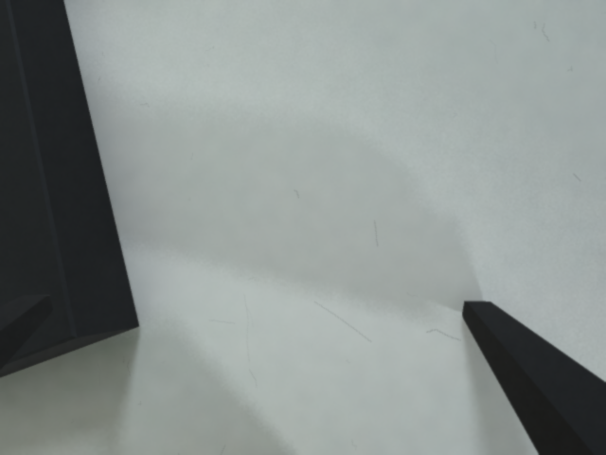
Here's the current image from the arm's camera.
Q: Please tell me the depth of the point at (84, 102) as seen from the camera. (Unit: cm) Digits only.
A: 14.6
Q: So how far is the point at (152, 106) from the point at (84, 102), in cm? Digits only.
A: 2.7
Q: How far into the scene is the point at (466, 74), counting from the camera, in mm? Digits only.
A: 108
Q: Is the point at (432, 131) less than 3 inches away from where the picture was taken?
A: no
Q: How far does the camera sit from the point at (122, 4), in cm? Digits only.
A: 14.8
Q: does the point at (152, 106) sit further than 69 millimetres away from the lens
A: yes
